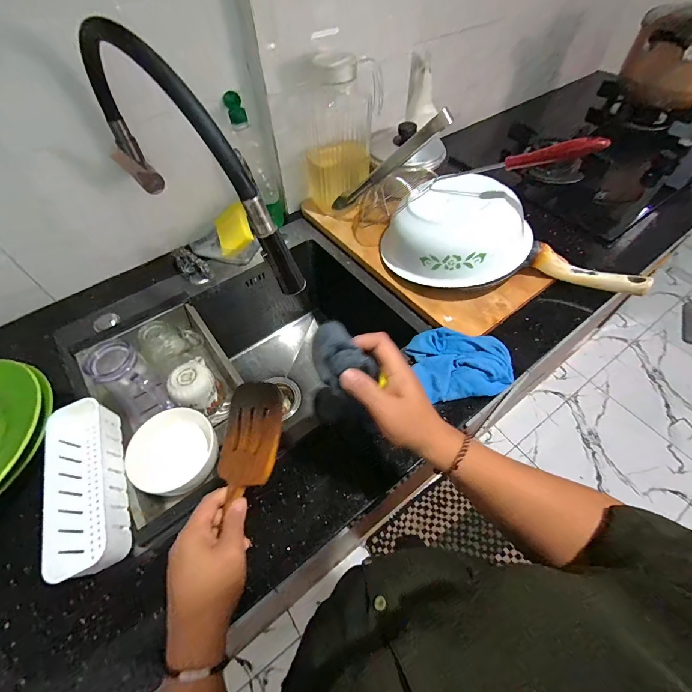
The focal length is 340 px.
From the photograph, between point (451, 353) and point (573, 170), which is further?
point (573, 170)

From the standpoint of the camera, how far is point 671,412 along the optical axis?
4.576 ft

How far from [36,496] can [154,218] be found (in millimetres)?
503

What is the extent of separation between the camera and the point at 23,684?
343 mm

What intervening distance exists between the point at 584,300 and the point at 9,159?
3.150ft

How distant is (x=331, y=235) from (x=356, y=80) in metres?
0.261

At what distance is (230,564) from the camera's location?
0.965 feet

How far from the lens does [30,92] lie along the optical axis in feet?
1.541

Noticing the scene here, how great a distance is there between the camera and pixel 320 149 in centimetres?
62.8

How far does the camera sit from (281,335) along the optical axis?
0.833 meters

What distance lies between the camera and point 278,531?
41.7cm

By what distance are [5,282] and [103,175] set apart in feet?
0.787

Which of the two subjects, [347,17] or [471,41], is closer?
[347,17]

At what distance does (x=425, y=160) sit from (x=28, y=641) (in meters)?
0.947

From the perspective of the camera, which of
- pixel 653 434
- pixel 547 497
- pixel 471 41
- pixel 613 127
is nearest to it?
pixel 547 497

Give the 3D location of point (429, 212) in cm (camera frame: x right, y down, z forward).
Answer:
(14.1, -22.4, 57.3)

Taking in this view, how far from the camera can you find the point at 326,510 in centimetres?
43.1

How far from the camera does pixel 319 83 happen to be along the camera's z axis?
57.5cm

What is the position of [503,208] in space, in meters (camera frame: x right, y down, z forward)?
(0.256, -0.223, 0.553)

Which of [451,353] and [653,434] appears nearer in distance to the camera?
[451,353]

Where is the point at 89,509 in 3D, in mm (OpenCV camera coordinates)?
(-327, 209, 434)

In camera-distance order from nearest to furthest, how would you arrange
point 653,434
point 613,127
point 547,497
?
point 547,497 → point 613,127 → point 653,434

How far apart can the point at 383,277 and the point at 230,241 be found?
309 mm
